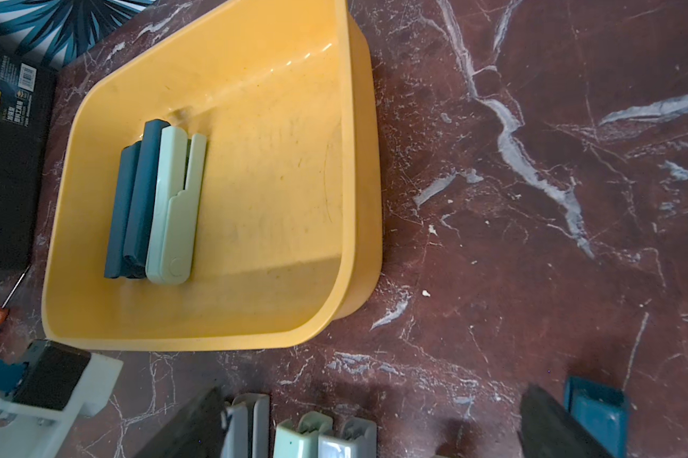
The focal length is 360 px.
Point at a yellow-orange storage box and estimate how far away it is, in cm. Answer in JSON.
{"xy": [276, 164], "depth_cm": 32.7}
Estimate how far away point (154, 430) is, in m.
0.341
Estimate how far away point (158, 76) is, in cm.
36.5
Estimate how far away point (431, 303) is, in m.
0.239
